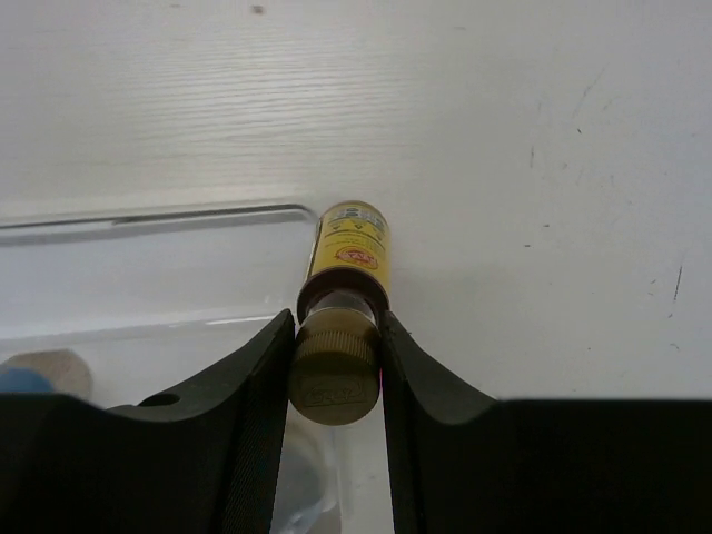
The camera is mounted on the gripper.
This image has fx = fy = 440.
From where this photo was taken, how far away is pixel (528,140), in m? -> 0.338 m
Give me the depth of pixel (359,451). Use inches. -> 14.6 in
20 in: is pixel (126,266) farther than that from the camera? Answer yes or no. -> no
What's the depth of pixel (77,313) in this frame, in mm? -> 320 mm
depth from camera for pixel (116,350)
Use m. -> 0.329 m
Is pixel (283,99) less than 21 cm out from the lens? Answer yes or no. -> no
